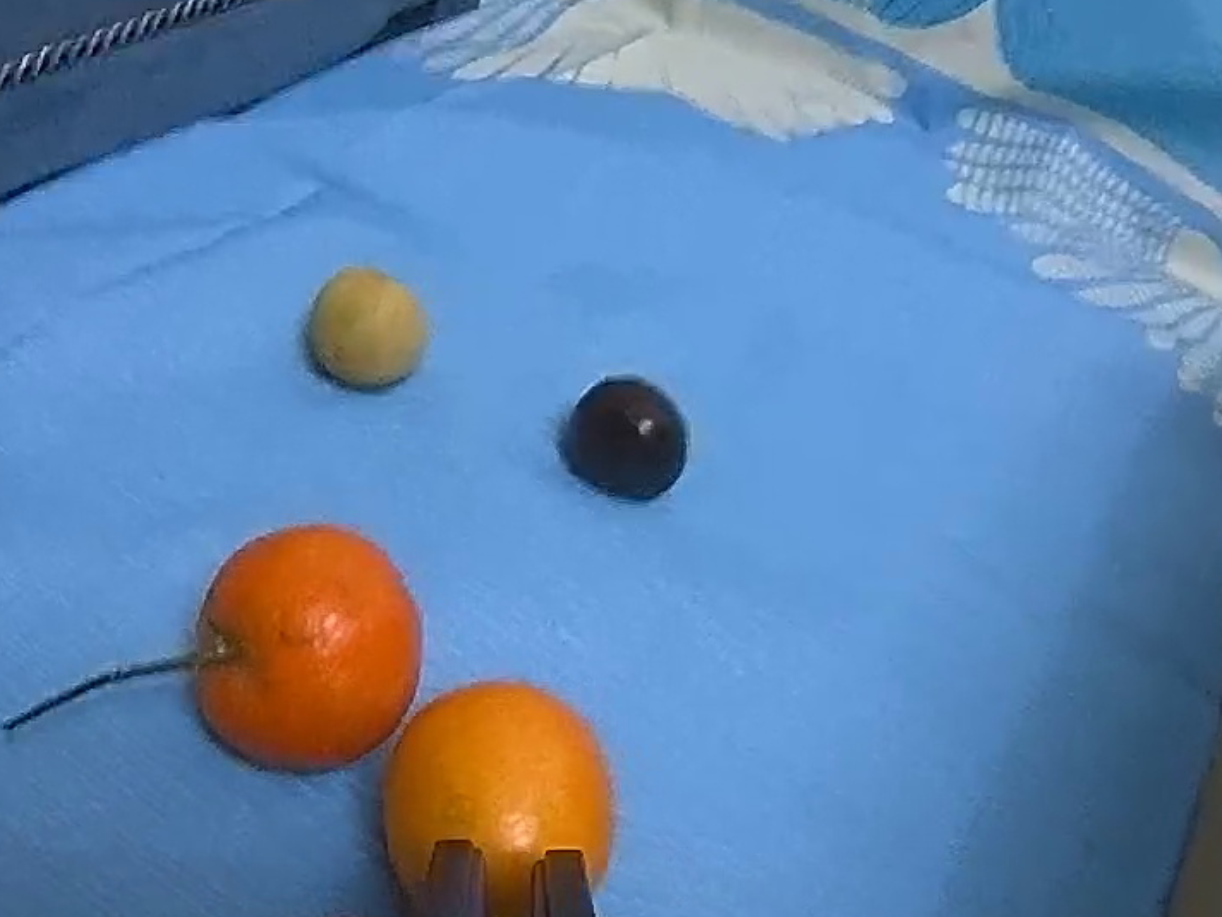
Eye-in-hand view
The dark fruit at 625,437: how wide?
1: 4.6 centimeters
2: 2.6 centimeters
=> 2
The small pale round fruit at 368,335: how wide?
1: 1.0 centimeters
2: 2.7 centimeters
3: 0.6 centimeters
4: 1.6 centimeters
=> 2
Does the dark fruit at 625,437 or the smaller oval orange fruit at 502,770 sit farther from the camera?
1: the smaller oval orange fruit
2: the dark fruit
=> 2
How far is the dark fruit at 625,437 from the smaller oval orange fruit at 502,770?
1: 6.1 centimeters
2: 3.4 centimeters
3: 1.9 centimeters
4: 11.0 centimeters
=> 4
